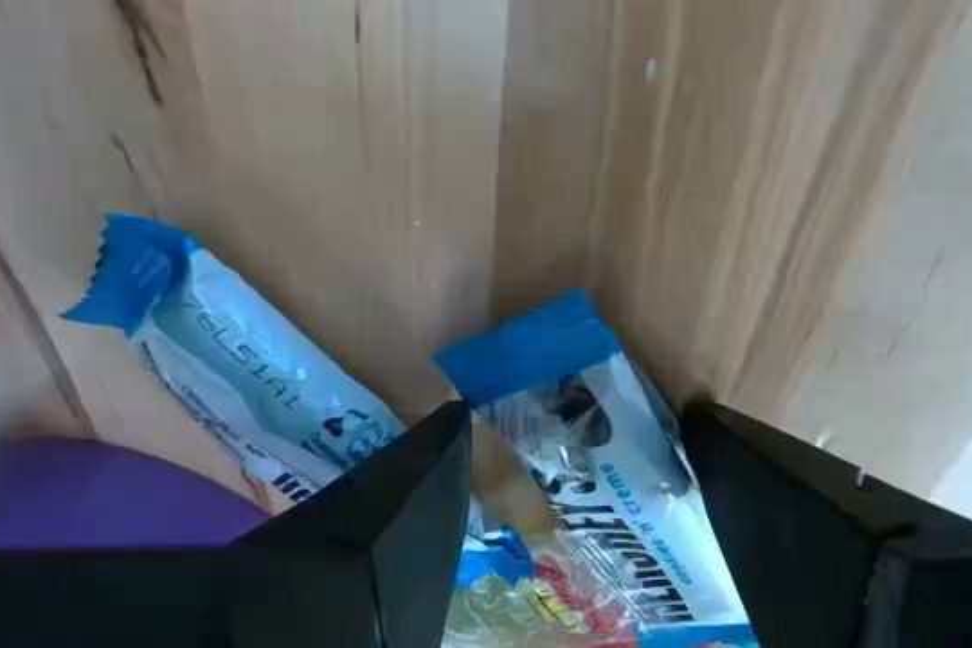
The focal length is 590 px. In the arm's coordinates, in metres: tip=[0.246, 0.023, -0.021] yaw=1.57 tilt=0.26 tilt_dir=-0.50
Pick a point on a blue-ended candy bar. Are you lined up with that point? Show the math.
Blue-ended candy bar: at (593, 458)
Where the gripper would land: (592, 425)
Offset right in the image: about 0.000 m
Offset up in the image: about 0.009 m, after correcting for the viewing angle (in raw pixels, the point is below the landing spot)
Image right, in the arm's axes = (cos(yaw), sin(yaw)) = (cos(1.57), sin(1.57)) = (0.001, 1.000)
Image up, in the arm's axes = (-sin(yaw), cos(yaw)) = (-1.000, 0.001)
Move = offset right * image right + offset up * image up = 0.000 * (0.001, 1.000) + 0.009 * (-1.000, 0.001) = (-0.009, 0.000) m
New position = tip + move = (0.246, 0.023) + (-0.009, 0.000) = (0.237, 0.023) m
Distance to move = sqrt((-0.009)^2 + 0.000^2) = 0.009 m
Lined up (within 0.02 m)? 0.009 < 0.02, so yes
